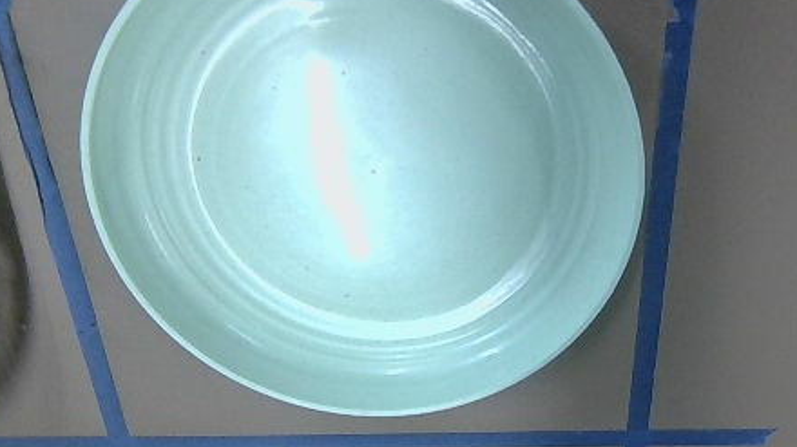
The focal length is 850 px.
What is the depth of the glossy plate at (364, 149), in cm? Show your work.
True size ≈ 19.2 cm
Opposite edges: (82, 156), (642, 156)
Size in the image = 642 − 82 = 560 px
Depth = focal length × true size ÷ size in the image = 850 × 19.2 ÷ 560 = 29.1 cm
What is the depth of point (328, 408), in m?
0.34
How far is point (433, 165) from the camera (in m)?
0.31
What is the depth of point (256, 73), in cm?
29.5
